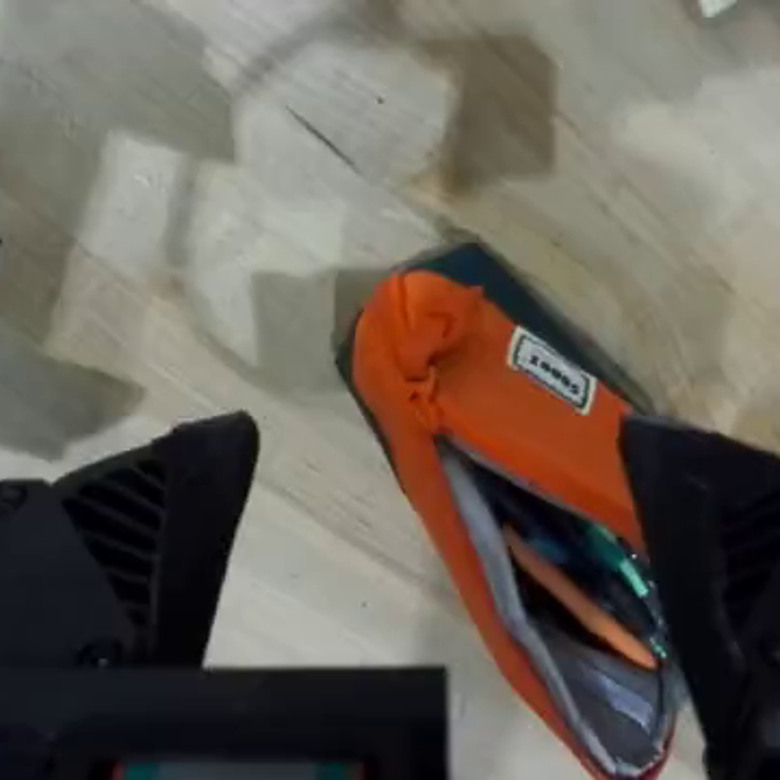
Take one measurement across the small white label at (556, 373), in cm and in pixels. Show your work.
Real size: about 3.5 cm
Opposite edges: (509, 342), (593, 397)
Size in pixels = sqrt((593 - 509)^2 + (397 - 342)^2) = 100 px
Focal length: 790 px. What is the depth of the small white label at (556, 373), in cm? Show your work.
Depth = focal length * real size / size in pixels = 790 * 3.5 / 100 = 27.6 cm
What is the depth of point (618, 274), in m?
0.319
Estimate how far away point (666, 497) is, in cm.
15.5
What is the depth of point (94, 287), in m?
0.312
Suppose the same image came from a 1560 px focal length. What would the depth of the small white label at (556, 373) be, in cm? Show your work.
Depth = focal length * real size / size in pixels = 1560 * 3.5 / 100 = 54.6 cm
